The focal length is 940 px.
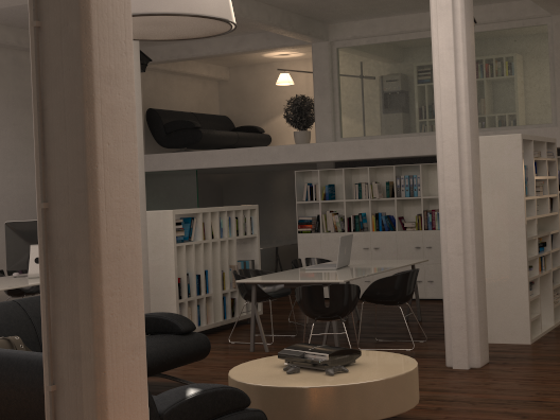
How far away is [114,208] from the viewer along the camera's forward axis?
5.04m

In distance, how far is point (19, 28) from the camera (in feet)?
58.3

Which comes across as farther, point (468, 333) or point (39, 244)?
point (468, 333)

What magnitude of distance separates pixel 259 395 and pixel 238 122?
1687 cm

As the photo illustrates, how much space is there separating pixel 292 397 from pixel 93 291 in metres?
2.85

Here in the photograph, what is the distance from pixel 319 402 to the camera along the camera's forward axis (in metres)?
7.32

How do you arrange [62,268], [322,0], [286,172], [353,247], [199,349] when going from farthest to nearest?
[286,172] > [353,247] > [322,0] > [199,349] > [62,268]

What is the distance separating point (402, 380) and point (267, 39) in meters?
12.4

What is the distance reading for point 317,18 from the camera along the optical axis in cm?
1761

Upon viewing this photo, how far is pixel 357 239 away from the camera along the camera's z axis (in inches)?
694

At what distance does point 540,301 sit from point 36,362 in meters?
8.09

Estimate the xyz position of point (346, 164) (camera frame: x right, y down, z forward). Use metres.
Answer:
(1.29, -0.88, 18.21)

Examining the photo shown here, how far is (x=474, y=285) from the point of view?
10.5m

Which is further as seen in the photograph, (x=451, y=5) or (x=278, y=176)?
(x=278, y=176)

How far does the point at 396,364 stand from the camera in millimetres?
8020

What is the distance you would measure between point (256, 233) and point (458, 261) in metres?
5.56

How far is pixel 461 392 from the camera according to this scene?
9.33 meters

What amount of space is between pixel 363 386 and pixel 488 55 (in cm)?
1088

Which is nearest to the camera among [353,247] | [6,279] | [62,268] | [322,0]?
[62,268]

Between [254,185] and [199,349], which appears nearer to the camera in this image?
[199,349]

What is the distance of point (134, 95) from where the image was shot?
5209mm

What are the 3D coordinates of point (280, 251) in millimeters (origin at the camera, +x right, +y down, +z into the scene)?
(25, 1037, 23508)

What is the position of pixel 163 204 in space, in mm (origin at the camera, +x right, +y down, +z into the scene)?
(-2377, -126, 19716)
